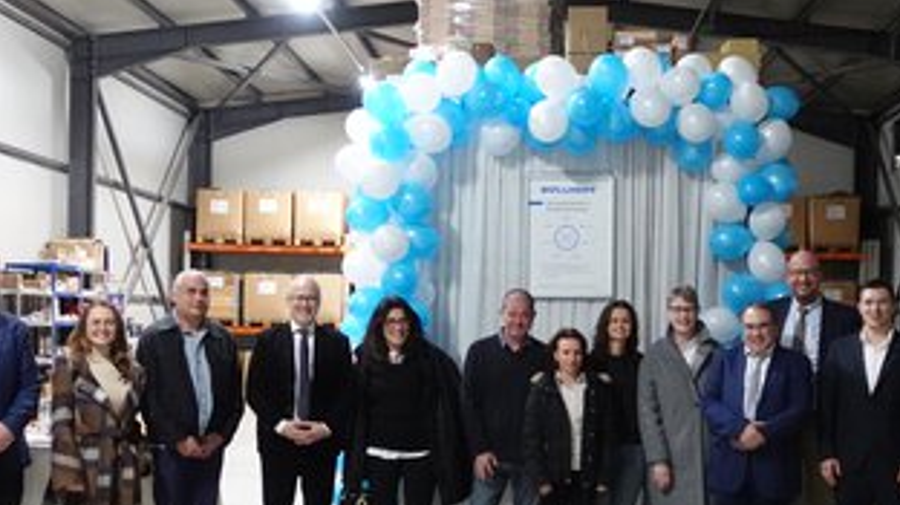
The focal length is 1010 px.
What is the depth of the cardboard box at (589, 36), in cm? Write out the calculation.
Edges: (585, 5), (585, 66)
Actual size ~ 30.8 cm
Apparent size = 66 - 5 = 61 px
Depth = focal length * actual size / apparent size = 1010 * 30.8 / 61 = 510.0 cm
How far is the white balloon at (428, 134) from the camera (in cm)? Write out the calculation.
Edges: (405, 131), (452, 131)
Actual size ~ 22.1 cm
Apparent size = 452 - 405 = 47 px
Depth = focal length * actual size / apparent size = 1010 * 22.1 / 47 = 474.9 cm
